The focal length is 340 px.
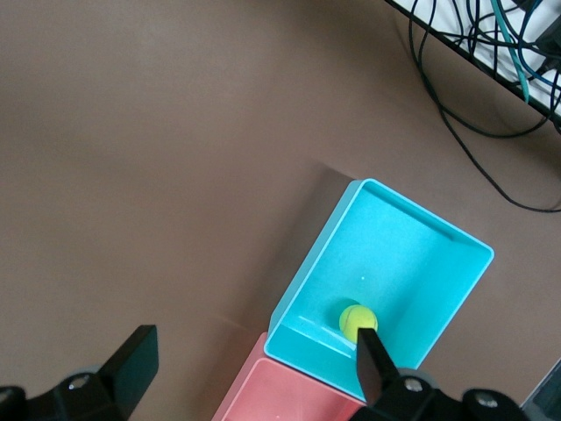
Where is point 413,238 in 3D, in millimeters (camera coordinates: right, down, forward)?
(235, 47, 610)

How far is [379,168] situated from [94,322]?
1.916 ft

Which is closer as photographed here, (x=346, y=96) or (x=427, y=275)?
(x=346, y=96)

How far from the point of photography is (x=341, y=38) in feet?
1.77

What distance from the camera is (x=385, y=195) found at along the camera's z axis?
1.804ft

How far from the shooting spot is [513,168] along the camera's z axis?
0.59 metres

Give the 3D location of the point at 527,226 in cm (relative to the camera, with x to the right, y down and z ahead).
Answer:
(44.3, 2.7, 60.8)

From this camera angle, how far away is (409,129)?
570 millimetres

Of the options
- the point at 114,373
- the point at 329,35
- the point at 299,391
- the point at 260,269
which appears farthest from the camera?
the point at 299,391

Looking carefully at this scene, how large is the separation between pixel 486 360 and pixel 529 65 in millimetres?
541

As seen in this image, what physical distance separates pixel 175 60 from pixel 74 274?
41.1 centimetres

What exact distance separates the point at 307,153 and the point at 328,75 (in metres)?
0.13

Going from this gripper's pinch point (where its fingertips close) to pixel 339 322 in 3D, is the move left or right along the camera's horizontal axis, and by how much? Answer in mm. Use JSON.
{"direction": "right", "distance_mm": 112}

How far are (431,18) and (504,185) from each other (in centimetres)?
30.8

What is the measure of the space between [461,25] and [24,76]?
705mm

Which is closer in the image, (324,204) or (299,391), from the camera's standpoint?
(324,204)

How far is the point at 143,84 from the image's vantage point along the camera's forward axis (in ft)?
1.79

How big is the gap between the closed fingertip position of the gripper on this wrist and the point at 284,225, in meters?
0.43

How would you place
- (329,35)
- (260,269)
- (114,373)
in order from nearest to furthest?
(114,373)
(329,35)
(260,269)

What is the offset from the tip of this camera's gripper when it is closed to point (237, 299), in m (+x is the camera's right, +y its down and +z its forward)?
(-0.071, 0.100, 0.456)

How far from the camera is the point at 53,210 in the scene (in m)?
0.58

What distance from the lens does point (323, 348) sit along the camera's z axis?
63.3 centimetres

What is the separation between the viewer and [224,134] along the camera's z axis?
56.3 centimetres

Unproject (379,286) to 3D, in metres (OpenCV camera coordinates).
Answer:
(0.179, 0.138, 0.627)

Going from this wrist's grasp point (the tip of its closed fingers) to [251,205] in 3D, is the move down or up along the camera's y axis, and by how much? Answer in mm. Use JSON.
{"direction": "up", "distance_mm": 71}

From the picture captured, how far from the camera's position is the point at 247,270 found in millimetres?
610

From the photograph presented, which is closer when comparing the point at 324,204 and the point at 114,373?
the point at 114,373
